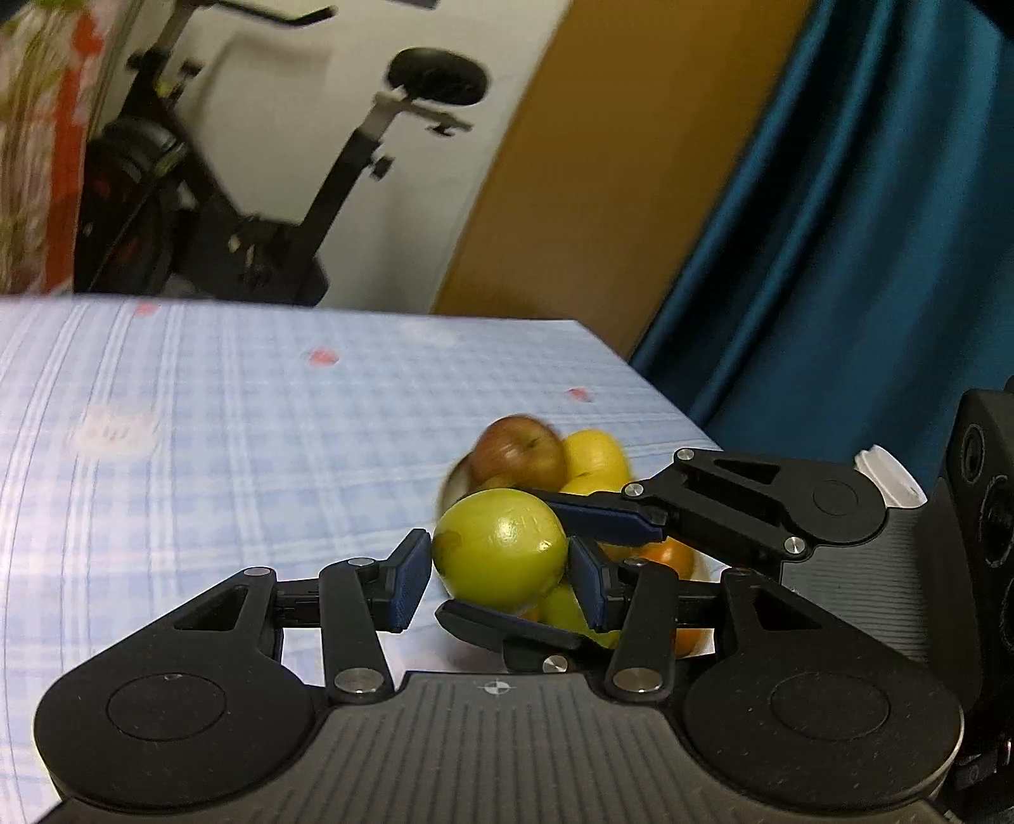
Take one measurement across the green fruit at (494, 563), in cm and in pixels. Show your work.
True span ≈ 3.9 cm
Endpoints: (483, 605), (516, 490)
Span in the image = √((516 - 483)² + (605 - 490)²) = 120 px
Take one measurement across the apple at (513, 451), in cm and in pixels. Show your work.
True span ≈ 5.3 cm
Endpoints: (472, 451), (565, 453)
Span in the image = √((565 - 472)² + (453 - 451)²) = 93 px
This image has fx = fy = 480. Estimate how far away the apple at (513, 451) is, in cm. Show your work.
Distance = focal length · true span / span in the image = 480 · 5.3 / 93 = 27.4 cm
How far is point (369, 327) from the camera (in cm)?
42.9
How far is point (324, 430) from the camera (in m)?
0.30
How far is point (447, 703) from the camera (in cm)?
5.5
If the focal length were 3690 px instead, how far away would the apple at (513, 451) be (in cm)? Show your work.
Distance = focal length · true span / span in the image = 3690 · 5.3 / 93 = 210.3 cm
